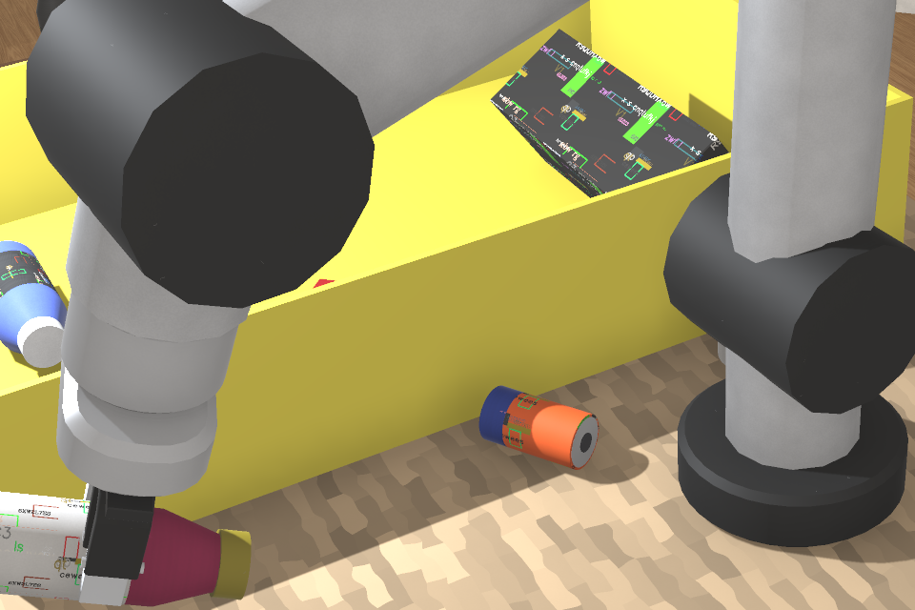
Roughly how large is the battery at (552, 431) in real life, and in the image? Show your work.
True size ~ 6.7 cm
Edges: (483, 408), (595, 445)
Size in pixels = sqrt((595 - 483)**2 + (445 - 408)**2) = 118 px
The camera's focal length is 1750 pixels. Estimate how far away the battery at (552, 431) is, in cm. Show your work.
Distance = focal length * true size / size in pixels = 1750 * 6.7 / 118 = 99.4 cm
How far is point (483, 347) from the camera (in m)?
1.023
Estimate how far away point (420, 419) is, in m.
1.027
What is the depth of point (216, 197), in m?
0.594
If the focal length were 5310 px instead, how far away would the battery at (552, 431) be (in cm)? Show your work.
Distance = focal length * true size / size in pixels = 5310 * 6.7 / 118 = 301.5 cm
